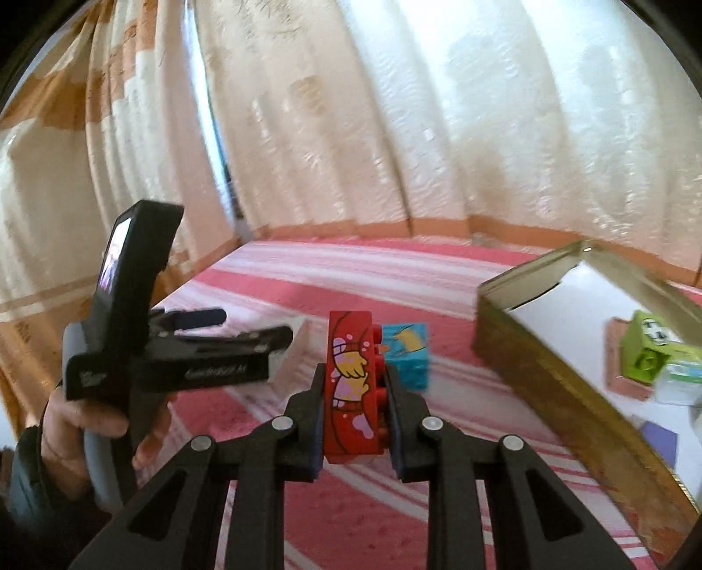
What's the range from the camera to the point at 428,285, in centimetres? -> 29.3 centimetres
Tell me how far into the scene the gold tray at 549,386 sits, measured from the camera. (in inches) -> 4.8 inches
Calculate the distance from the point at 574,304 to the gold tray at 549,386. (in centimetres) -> 13.7 centimetres
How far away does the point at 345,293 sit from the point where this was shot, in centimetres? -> 31.3 centimetres
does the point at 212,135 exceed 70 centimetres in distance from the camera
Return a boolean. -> false
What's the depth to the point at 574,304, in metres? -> 0.200 metres
